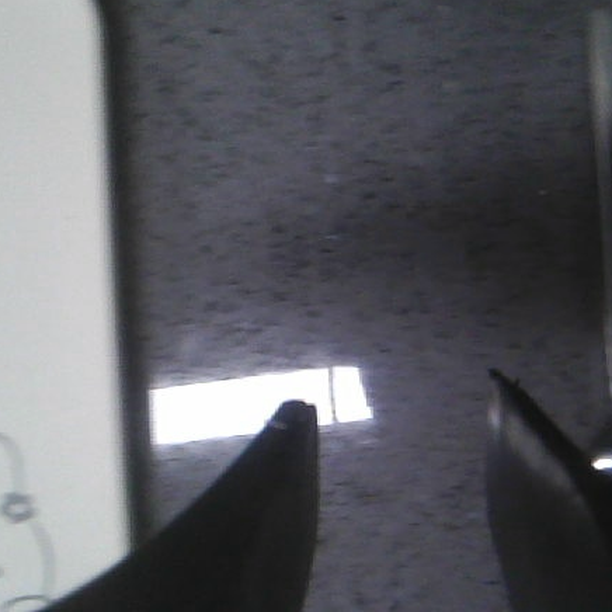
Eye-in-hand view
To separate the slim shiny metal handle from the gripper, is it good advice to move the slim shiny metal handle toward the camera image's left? no
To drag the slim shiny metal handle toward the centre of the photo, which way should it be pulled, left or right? left
